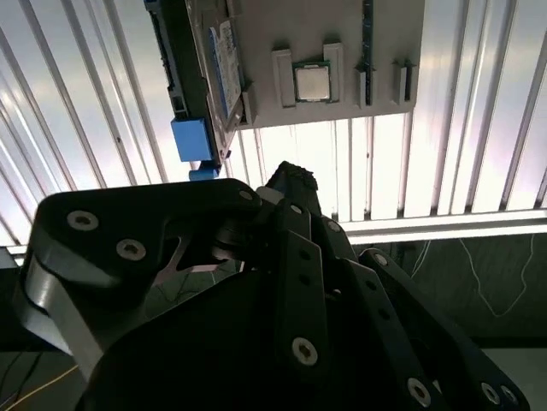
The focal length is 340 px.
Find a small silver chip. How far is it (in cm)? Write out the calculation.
Location: (312, 77)
Edge pixels: (312, 65), (312, 100)
Span in the image = 100 − 65 = 35 px
True span ≈ 3.2 cm
Depth = focal length × true span ÷ span in the image = 340 × 3.2 ÷ 35 = 31.1 cm
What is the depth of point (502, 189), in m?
0.39
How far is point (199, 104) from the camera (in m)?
0.20
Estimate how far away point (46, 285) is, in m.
0.07
